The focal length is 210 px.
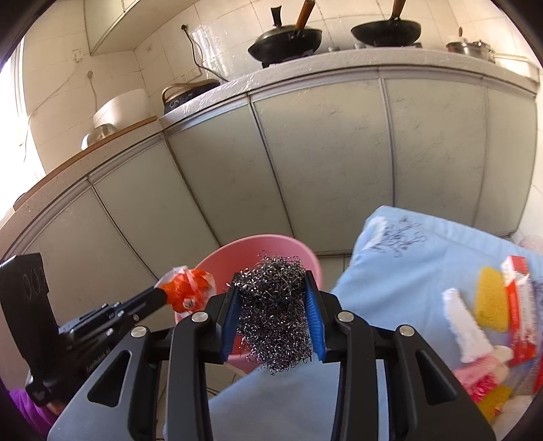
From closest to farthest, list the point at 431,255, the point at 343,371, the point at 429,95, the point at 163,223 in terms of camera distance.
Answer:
the point at 343,371 < the point at 431,255 < the point at 429,95 < the point at 163,223

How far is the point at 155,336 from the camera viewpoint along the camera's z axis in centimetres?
6.5

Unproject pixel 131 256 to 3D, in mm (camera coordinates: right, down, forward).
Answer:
(-441, 102, 542)

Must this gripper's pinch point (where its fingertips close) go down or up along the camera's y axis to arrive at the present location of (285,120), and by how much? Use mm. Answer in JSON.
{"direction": "up", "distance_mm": 344}

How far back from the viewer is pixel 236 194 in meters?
0.79

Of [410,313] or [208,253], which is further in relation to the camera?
[208,253]

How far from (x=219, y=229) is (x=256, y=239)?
60.5 centimetres

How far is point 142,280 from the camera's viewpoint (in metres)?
0.57

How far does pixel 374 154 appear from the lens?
557 mm

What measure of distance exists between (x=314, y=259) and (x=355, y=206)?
0.48 m

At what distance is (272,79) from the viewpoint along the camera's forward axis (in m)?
0.49

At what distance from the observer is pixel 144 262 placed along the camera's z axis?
1.935 feet

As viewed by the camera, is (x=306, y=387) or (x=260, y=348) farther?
(x=306, y=387)

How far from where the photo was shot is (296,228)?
813mm

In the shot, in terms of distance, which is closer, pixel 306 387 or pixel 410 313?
pixel 306 387

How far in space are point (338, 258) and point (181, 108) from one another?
848 mm

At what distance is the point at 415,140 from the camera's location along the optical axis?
0.48 m

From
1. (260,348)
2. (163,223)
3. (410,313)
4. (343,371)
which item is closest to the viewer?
(343,371)

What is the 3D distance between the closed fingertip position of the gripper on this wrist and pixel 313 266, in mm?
155

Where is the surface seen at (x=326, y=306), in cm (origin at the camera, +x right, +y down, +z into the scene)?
(2.4, 3.7, 8.5)

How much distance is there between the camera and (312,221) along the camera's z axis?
0.77 metres

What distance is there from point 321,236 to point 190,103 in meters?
0.69

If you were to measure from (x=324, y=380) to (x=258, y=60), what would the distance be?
3.228 ft

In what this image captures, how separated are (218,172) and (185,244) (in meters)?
0.31

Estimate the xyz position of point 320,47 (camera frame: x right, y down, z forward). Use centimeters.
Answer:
(24.6, -90.6, 76.9)

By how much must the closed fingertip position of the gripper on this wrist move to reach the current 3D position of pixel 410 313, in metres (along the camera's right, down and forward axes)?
(0.151, 0.062, 0.049)

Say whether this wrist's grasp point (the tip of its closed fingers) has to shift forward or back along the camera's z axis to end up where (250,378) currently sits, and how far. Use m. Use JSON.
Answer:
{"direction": "forward", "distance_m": 0.042}
